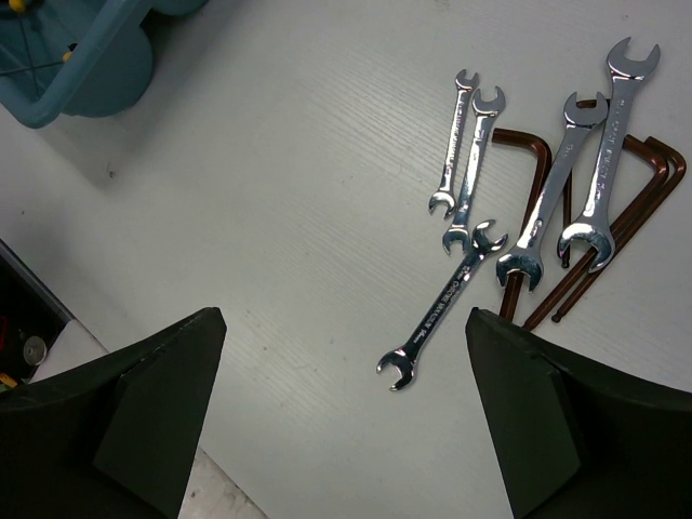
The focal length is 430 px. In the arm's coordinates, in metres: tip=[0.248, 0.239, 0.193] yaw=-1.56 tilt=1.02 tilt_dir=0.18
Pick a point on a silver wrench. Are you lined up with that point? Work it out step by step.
Silver wrench: pixel (402, 357)
Where the gripper would land if lowered straight down: (413, 318)
Gap right in the picture ~ -0.008 m
Gap up in the picture ~ -0.030 m
Picture right, in the arm's axes = (cos(yaw), sin(yaw)) = (cos(-1.56), sin(-1.56)) = (0.011, -1.000)
Picture up, in the arm's axes = (-sin(yaw), cos(yaw)) = (1.000, 0.011)
Move = gap right * picture right + gap up * picture up = -0.008 * (0.011, -1.000) + (-0.030) * (1.000, 0.011) = (-0.030, 0.008) m
Target = tip + move = (0.248, 0.239) + (-0.030, 0.008) = (0.218, 0.247) m
Length of the move = sqrt((-0.030)**2 + 0.008**2) = 0.031 m
Lined up (within 0.02 m)? 0.031 >= 0.02, so no
